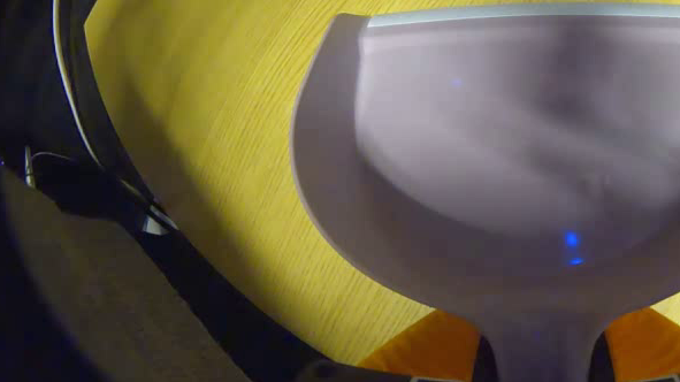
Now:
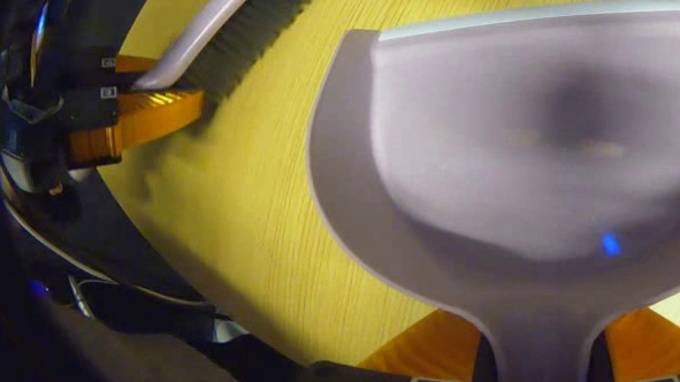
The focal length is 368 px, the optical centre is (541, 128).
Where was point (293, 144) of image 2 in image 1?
[243, 61]
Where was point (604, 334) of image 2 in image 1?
on the gripper
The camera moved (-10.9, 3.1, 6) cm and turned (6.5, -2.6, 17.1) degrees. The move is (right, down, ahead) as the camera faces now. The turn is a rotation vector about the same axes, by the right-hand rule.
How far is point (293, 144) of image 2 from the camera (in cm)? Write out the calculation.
Match in image 1: (243, 61)
Lens distortion: too large to triangulate
Depth ≈ 23.2 cm
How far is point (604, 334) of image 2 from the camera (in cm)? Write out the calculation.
Match in image 1: it moves with the camera, so can't triangulate
Depth ≈ 10.0 cm
